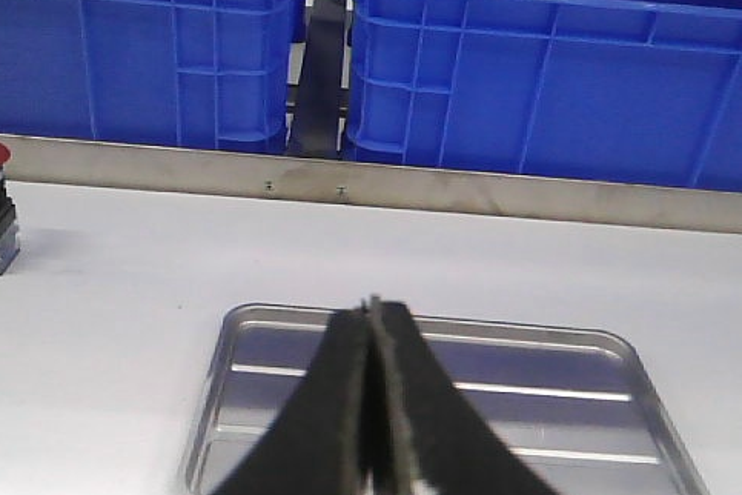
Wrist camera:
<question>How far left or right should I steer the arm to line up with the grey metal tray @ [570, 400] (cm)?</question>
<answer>right: 10.9 cm</answer>
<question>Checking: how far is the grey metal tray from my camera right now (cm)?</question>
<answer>approx. 40.5 cm</answer>
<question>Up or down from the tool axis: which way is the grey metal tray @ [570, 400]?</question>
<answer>down</answer>
